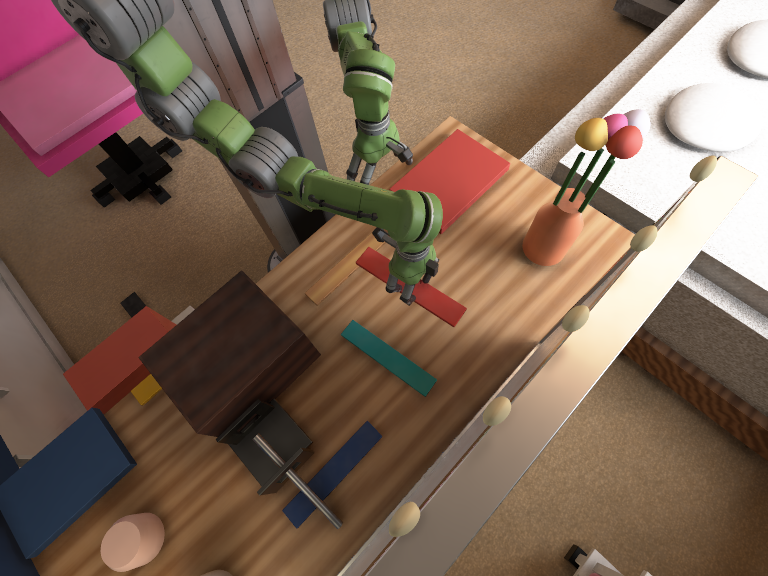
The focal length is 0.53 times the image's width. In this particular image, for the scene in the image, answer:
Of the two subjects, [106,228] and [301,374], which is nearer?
[301,374]

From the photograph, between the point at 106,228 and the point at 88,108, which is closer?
the point at 88,108

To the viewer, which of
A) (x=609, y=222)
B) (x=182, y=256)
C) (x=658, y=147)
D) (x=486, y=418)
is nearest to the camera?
(x=486, y=418)

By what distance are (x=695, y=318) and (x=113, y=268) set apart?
244.9cm

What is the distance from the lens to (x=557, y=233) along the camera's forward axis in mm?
962

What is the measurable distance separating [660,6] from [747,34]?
1169 millimetres

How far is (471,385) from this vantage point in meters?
0.989

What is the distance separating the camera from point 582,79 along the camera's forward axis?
2.364 m

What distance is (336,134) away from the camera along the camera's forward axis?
7.603ft

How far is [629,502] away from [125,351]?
1.894 m

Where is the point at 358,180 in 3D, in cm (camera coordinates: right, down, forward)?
(-13.3, -56.2, 218.1)

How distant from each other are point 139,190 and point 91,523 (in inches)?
68.74

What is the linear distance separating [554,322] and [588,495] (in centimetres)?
90.5

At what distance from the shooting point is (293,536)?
2.910 ft

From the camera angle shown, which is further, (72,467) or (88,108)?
(88,108)

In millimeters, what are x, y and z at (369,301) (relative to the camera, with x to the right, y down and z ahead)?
(-38, 35, 1092)

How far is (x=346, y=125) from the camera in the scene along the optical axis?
233.9cm

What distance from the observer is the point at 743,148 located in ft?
4.398

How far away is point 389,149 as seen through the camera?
31.97 inches

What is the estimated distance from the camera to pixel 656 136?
1.382 metres

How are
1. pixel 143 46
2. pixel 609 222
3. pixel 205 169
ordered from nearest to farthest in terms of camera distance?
pixel 143 46
pixel 609 222
pixel 205 169

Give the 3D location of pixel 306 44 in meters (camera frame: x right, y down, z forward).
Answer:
(-0.489, -1.537, 2.633)

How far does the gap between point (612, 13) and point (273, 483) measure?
315.8 centimetres
